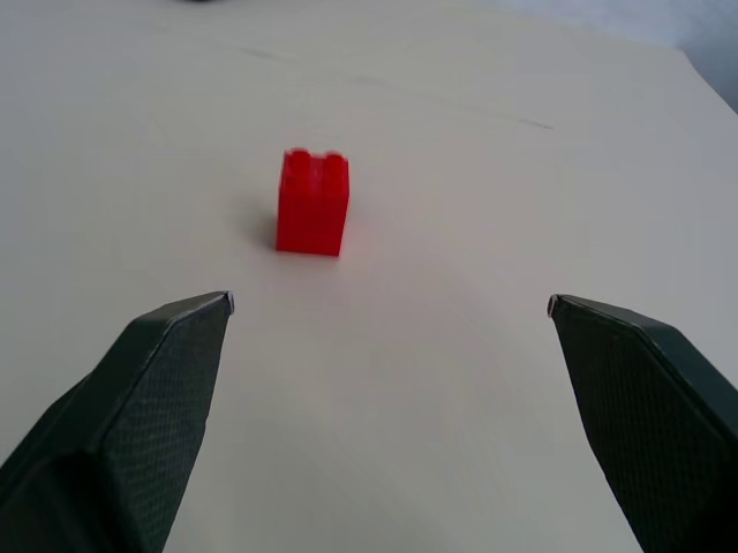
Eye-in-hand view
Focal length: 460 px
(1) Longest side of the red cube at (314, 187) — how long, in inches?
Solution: My estimate is 1.8 inches.
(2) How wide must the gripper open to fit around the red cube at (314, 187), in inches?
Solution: Close to 1.2 inches.
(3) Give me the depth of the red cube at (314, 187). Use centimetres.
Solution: It's about 20.2 centimetres away.
